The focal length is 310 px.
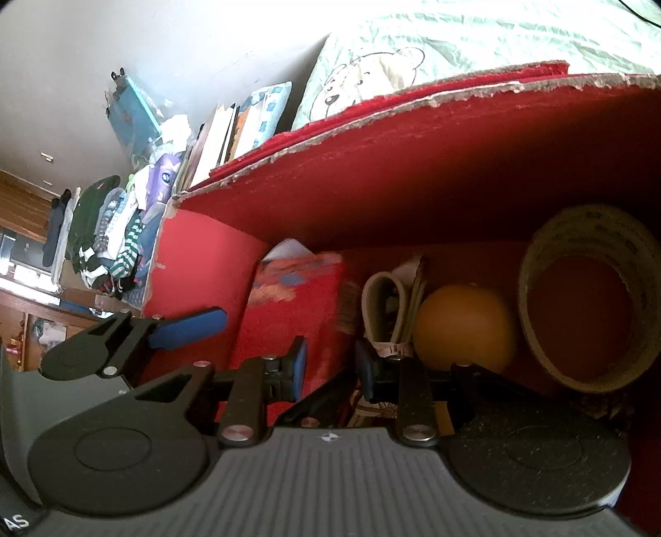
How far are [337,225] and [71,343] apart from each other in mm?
179

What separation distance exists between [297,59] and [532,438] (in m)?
0.609

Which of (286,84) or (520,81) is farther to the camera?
(286,84)

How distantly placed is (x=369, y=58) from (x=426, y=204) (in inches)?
10.97

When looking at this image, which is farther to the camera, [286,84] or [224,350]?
[286,84]

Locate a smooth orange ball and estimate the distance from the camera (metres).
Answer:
(465, 326), 0.128 metres

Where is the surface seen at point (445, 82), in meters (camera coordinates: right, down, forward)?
(0.038, -0.061, 0.084)

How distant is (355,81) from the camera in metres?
0.316

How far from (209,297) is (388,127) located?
17.7 centimetres

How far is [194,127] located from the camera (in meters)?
0.648

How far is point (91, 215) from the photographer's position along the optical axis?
0.538 meters

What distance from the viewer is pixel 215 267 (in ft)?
0.731

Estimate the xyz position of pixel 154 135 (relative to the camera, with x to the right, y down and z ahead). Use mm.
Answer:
(-416, -311, 588)

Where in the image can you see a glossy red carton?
(298, 314)

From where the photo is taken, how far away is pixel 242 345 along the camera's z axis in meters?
0.226

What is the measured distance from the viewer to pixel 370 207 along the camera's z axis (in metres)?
0.168

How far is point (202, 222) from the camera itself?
21.4 cm

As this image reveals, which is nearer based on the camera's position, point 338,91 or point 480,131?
point 480,131

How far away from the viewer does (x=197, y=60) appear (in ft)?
1.584

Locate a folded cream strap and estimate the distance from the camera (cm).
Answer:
(388, 306), 17.0 cm
